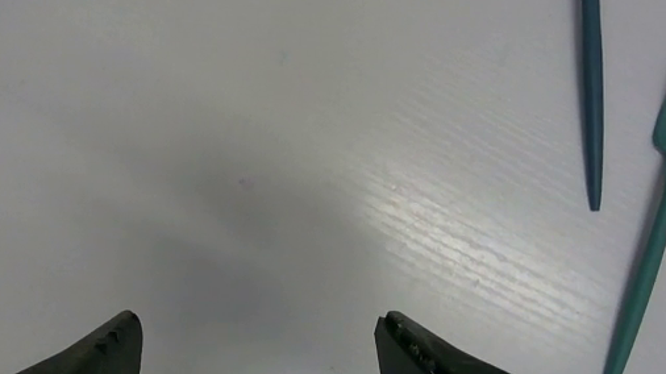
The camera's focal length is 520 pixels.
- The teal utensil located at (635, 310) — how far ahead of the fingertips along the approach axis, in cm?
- 5.7 centimeters more.
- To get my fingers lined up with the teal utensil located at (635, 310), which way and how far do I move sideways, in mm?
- That's 185 millimeters to the right.
